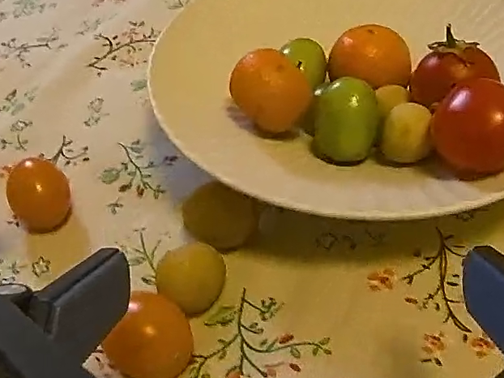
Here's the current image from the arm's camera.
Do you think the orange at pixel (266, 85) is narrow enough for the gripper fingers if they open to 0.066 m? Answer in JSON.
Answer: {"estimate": true}
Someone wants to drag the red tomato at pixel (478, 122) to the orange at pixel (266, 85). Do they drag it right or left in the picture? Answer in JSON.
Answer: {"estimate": "left"}
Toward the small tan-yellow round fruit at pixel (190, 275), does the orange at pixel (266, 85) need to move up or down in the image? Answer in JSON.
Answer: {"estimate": "down"}
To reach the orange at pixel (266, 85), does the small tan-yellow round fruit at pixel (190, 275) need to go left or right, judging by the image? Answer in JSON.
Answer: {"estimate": "right"}
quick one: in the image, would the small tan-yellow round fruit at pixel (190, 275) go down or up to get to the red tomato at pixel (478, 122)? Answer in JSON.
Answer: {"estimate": "up"}
